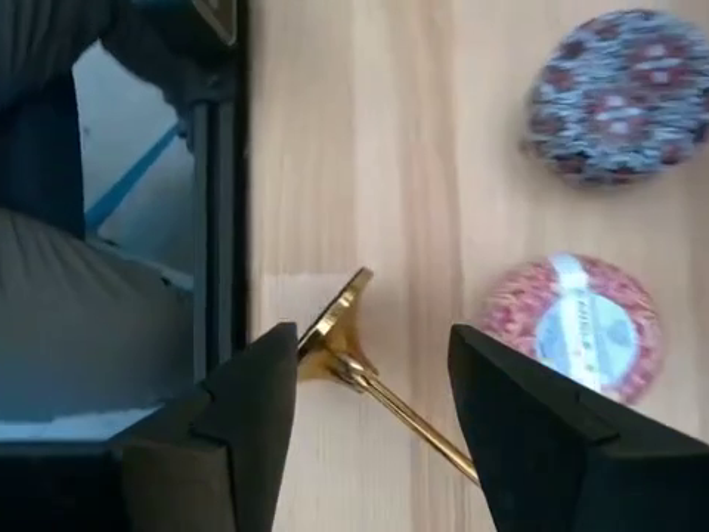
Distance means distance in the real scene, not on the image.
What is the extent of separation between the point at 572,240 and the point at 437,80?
92mm

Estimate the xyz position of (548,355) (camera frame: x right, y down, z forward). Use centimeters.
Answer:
(6.6, 3.1, 16.7)

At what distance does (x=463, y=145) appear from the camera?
21.5cm

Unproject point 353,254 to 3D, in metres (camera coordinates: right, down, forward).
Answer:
(-0.001, -0.005, 0.216)

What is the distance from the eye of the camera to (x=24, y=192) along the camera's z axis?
1.781 feet

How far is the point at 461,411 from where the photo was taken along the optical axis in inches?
3.92

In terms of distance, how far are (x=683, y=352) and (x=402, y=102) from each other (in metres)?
0.16

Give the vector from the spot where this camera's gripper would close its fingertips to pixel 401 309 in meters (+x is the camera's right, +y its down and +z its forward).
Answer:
(0.015, 0.001, 0.103)

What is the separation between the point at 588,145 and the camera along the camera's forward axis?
6.81 inches

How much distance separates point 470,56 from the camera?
21.7cm

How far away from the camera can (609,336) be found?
163 mm

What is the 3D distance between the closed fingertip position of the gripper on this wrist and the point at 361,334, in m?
0.10

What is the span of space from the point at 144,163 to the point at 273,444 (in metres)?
1.09

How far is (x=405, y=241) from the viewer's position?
0.703ft

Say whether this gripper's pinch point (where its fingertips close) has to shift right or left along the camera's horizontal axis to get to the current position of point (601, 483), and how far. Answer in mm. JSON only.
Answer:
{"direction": "right", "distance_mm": 23}

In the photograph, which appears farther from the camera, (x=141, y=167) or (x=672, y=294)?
(x=141, y=167)

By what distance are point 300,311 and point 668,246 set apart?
0.16 m

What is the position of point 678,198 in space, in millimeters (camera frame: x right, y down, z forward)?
(135, -28, 204)

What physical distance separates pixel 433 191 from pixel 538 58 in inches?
2.94

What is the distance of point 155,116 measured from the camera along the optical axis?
1051 mm

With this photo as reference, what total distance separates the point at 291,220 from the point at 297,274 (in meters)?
0.03

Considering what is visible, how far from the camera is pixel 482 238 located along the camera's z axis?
21.1cm

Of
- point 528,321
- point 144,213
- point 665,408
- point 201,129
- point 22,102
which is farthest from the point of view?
point 144,213

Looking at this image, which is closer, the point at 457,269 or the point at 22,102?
the point at 457,269

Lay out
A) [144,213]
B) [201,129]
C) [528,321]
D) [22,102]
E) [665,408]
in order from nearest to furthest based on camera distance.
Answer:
1. [528,321]
2. [665,408]
3. [201,129]
4. [22,102]
5. [144,213]

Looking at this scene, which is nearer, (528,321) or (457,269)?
(528,321)

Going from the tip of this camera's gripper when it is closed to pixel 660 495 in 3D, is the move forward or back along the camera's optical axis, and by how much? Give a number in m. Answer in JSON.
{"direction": "back", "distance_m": 0.061}
